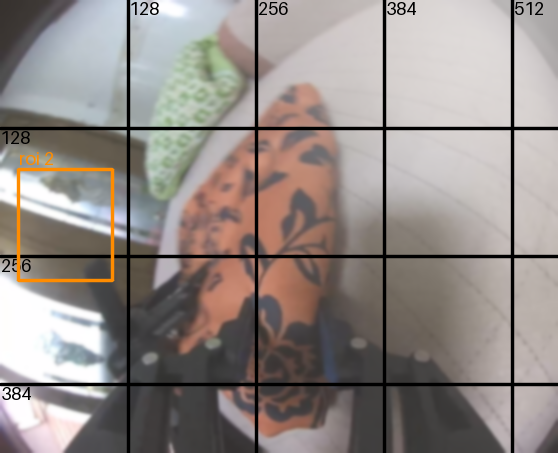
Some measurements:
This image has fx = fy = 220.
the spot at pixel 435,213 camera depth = 0.10 m
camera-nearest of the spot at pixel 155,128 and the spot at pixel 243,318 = The spot at pixel 243,318
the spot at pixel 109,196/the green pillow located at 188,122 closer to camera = The green pillow located at 188,122
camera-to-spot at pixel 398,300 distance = 0.10 m
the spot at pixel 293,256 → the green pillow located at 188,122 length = 0.53 m
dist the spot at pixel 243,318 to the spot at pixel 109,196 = 1.34 m
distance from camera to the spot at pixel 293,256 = 0.11 m
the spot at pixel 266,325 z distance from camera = 0.10 m
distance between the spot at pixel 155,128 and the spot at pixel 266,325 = 0.67 m
